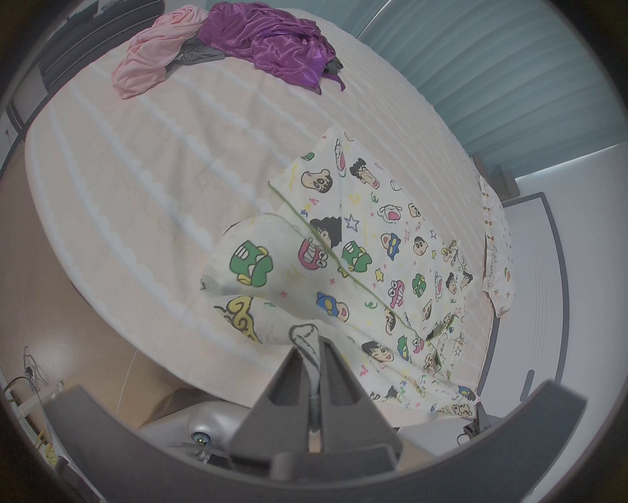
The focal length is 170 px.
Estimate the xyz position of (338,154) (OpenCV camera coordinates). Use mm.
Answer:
(42, -157, 251)

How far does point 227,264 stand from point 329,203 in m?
0.149

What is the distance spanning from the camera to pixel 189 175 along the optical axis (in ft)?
0.551

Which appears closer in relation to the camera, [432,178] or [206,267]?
[206,267]

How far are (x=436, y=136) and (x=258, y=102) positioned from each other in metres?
0.740

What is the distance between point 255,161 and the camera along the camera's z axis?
0.205 metres

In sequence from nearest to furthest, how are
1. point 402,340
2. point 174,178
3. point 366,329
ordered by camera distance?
point 174,178
point 366,329
point 402,340

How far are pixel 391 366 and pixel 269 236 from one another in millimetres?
273

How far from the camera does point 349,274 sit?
0.224 m

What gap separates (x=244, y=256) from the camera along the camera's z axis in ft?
0.552

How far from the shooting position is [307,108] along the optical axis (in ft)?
0.851

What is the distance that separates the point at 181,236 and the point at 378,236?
0.892 ft

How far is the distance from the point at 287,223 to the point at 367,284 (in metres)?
0.138

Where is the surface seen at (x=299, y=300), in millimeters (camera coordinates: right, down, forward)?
(-15, 56, 190)

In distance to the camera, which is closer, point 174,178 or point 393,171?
point 174,178

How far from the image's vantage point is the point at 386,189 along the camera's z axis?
0.289 metres

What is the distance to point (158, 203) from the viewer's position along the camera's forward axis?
0.485 ft

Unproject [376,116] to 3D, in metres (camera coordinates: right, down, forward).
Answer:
(0.163, -0.346, 0.348)

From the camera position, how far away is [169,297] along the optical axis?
0.466 feet

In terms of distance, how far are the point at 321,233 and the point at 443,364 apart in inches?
18.04

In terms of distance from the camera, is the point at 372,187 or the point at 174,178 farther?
the point at 372,187

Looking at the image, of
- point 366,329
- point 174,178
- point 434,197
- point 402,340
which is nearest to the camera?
point 174,178

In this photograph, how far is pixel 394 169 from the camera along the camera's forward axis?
32.8cm
